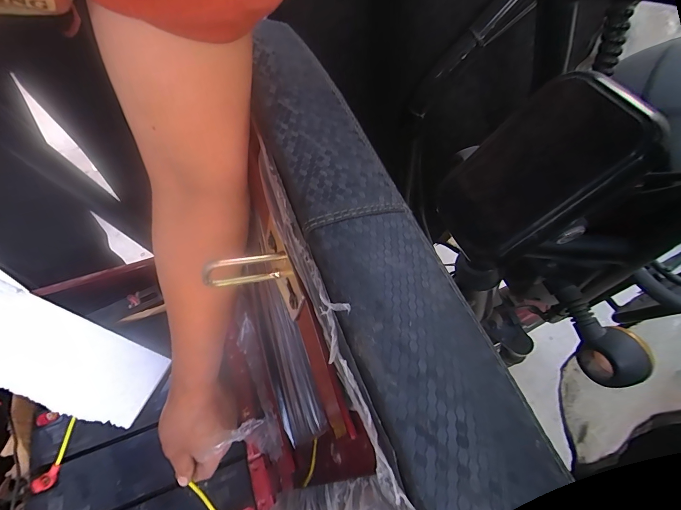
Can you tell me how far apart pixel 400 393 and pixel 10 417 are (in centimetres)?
55.6

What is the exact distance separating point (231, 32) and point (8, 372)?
509 mm

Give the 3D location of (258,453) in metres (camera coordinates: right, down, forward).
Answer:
(-0.095, 0.232, 0.384)

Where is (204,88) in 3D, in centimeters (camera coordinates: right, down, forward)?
(-8.0, -9.8, 19.4)

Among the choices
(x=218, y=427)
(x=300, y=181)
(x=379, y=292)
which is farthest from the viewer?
(x=218, y=427)

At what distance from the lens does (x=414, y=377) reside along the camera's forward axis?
13.0 cm

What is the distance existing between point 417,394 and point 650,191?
0.218 meters

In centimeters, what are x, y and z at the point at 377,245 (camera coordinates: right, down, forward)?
(1.8, -0.5, 16.3)

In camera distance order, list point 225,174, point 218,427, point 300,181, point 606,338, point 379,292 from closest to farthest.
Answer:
point 379,292 < point 300,181 < point 225,174 < point 606,338 < point 218,427

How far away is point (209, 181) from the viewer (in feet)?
0.777

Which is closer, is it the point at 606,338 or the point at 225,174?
the point at 225,174

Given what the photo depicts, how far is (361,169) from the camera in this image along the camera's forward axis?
0.196 m

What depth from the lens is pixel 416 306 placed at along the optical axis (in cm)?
14.8

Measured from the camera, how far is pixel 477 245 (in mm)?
234

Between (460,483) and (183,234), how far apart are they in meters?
0.244

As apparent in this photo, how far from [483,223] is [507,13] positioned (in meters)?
0.353

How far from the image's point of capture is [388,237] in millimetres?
169

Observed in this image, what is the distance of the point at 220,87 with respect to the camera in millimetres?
201

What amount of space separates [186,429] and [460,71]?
0.565 meters

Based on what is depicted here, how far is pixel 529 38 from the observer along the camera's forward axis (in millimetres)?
411

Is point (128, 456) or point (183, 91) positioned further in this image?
point (128, 456)

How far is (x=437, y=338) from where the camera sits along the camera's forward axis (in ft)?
0.468
